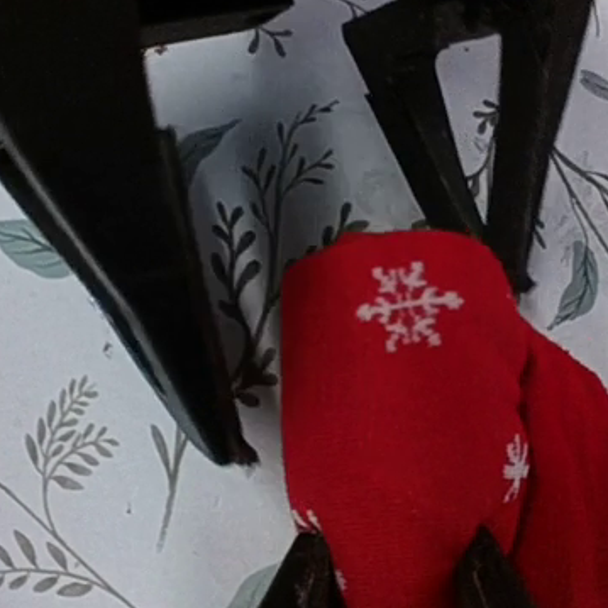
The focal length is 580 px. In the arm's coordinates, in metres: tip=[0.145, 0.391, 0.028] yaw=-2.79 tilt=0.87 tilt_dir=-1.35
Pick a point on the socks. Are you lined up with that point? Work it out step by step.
Socks: pixel (419, 395)
Where the gripper would land, going straight down: (380, 542)
Error right in the image: about 0.001 m
Error up in the image: about 0.026 m
Image right, in the arm's axes = (cos(yaw), sin(yaw)) = (cos(-2.79), sin(-2.79)) = (-0.939, -0.344)
Image up, in the arm's axes = (-sin(yaw), cos(yaw)) = (0.344, -0.939)
Move = error right * image right + error up * image up = 0.001 * (-0.939, -0.344) + 0.026 * (0.344, -0.939) = (0.008, -0.025) m
Target = tip + move = (0.145, 0.391) + (0.008, -0.025) = (0.153, 0.366) m
Length of the move = sqrt(0.008^2 + (-0.025)^2) = 0.026 m
Lined up (within 0.02 m)? 0.026 >= 0.02, so no
